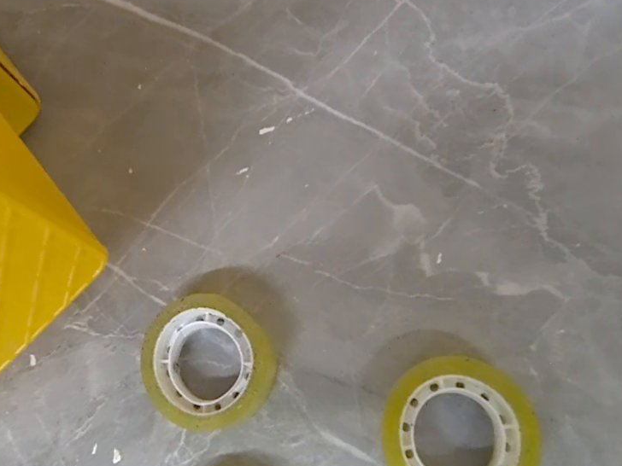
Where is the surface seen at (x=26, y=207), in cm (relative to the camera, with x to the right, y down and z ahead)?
(-7.1, -0.6, 13.8)

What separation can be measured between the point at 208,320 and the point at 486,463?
0.335 ft

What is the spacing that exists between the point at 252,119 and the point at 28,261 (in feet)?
0.367

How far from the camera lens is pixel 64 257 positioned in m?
0.165

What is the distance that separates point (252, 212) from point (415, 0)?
0.096 metres

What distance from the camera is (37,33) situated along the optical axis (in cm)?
25.9

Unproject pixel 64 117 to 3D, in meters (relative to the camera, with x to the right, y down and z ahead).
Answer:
(-0.107, -0.047, 0.246)

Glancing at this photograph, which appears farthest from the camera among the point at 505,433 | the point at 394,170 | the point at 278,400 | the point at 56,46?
the point at 56,46

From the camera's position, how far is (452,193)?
0.220m

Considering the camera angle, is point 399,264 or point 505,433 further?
point 399,264

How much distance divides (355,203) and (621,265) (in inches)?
3.43

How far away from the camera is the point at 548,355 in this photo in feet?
0.663

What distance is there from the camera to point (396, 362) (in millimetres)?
205

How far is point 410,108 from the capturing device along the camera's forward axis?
0.757 ft

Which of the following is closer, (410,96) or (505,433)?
(505,433)

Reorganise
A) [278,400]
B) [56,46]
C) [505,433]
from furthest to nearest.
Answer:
1. [56,46]
2. [278,400]
3. [505,433]

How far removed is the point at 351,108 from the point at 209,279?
0.080m

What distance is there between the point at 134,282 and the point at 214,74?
86 mm

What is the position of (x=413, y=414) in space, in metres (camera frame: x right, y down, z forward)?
(0.032, 0.054, 0.185)

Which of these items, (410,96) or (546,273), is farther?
(410,96)

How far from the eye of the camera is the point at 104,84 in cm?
24.8

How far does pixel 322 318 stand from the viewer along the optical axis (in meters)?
0.212

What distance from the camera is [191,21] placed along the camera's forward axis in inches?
9.90
